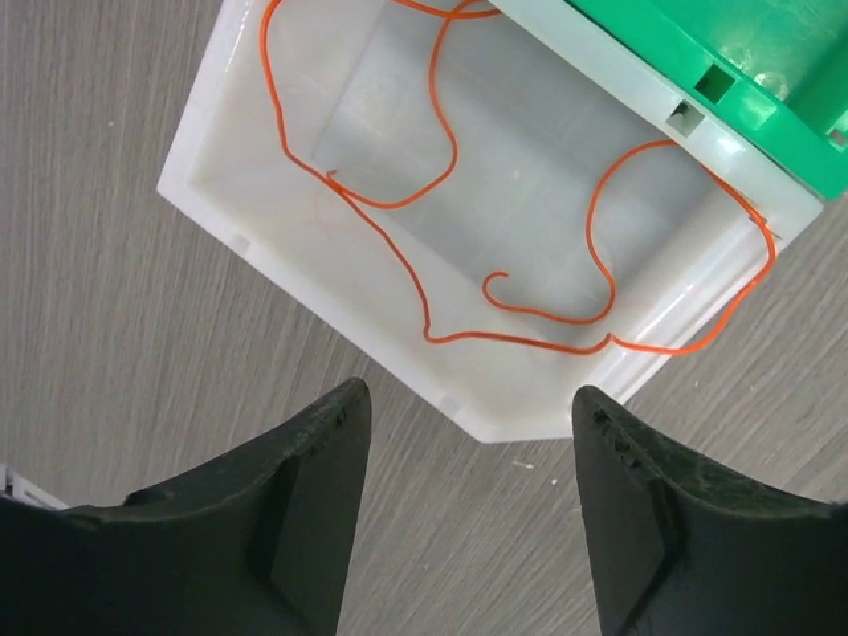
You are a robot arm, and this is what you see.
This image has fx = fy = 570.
Tell me how much farther the gripper must advance to line up with the white bin at pixel 554,100. Use centimeters.
12.3

If the gripper were to line up with the white bin at pixel 554,100, would it shift left or right?
right

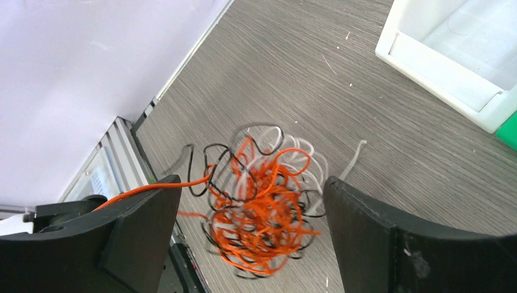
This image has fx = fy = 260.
Tell me how much farther the gripper must advance to line up with the white bin at pixel 447,41. Use centimeters.
15.5

If the gripper were to line up with the white bin at pixel 447,41, would it shift left or right?
right

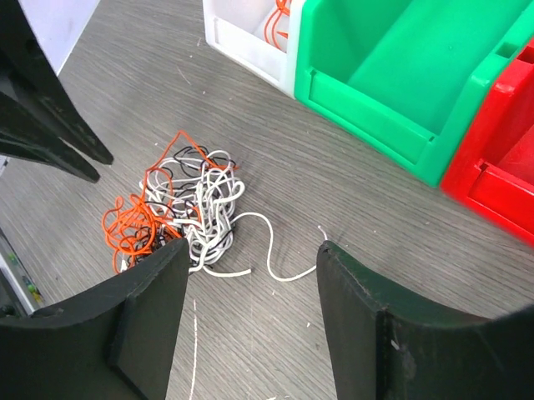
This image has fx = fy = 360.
Tell me how much farther the gripper must advance to line up with the white bin at pixel 236,18. Use centimeters.
25.2

If the gripper were to line up with the green bin at pixel 403,60, would it shift left or right?
right

